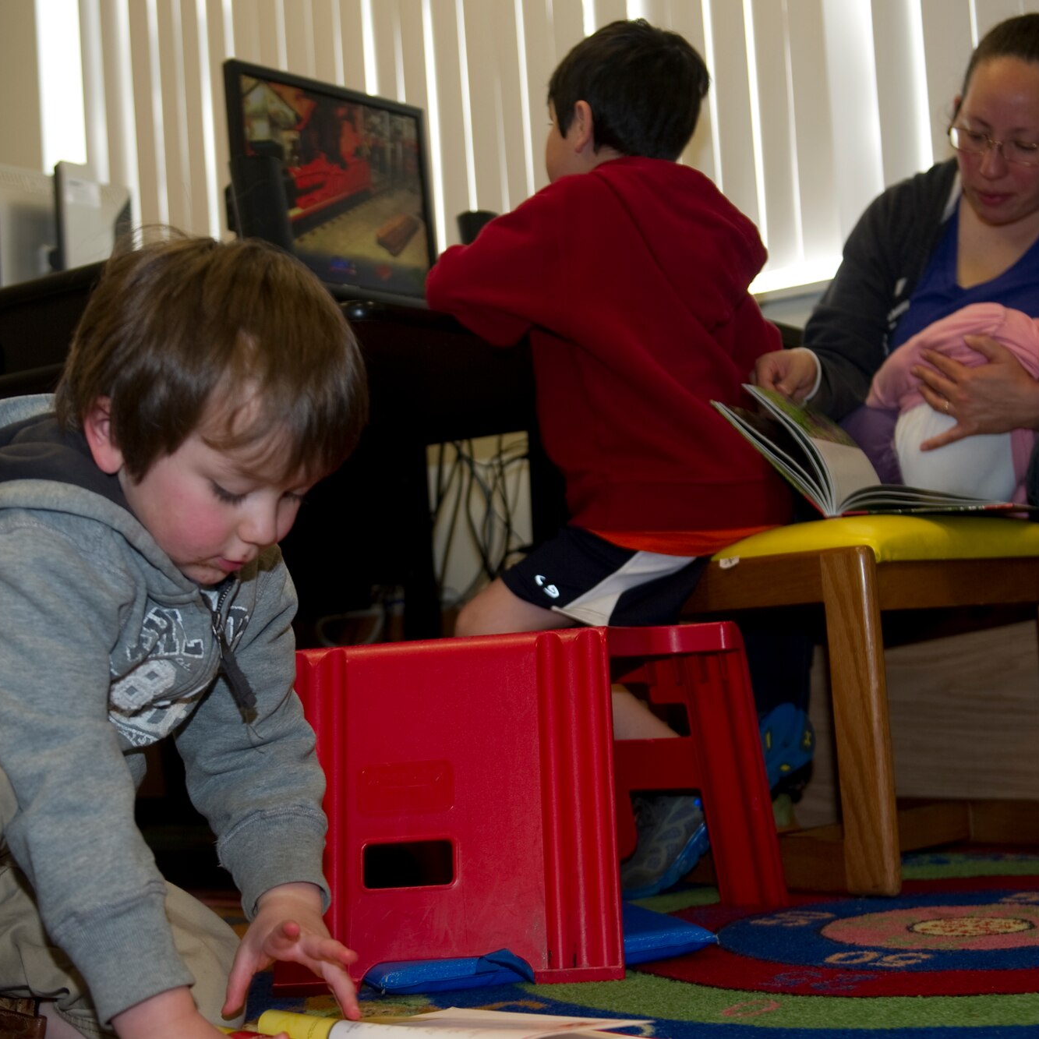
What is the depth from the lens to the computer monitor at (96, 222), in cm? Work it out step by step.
Edge pixels: (71, 162), (71, 268)
Actual span across the line of sight ~ 18.0 cm
Apparent span = 268 - 162 = 106 px
Focal length ~ 1370 px
Distance from the camera = focal length * actual span / apparent span = 1370 * 18.0 / 106 = 232.6 cm
